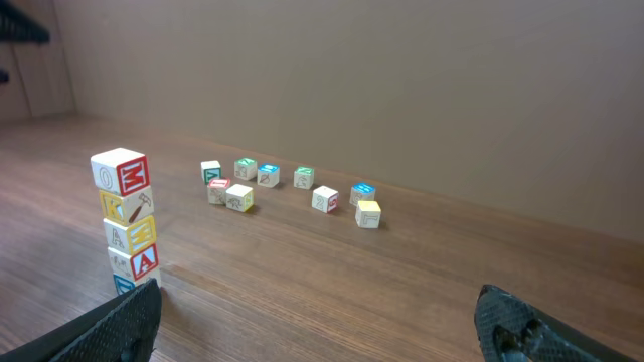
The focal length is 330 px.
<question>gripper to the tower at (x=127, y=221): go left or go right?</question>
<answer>left</answer>
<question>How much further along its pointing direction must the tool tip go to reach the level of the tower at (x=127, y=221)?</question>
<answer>170 millimeters</answer>
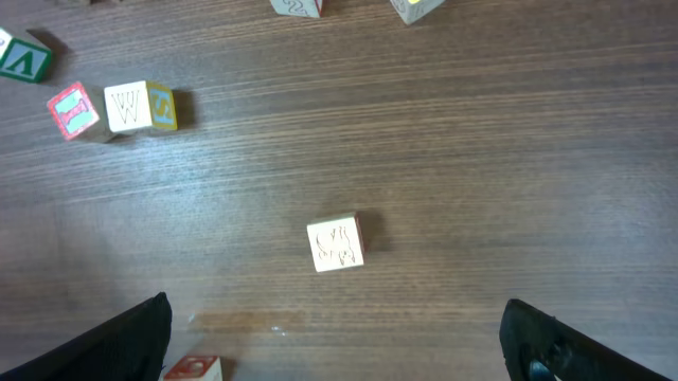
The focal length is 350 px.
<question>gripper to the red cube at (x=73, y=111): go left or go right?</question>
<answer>left</answer>
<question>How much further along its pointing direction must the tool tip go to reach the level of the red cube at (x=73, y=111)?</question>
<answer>154 millimeters</answer>
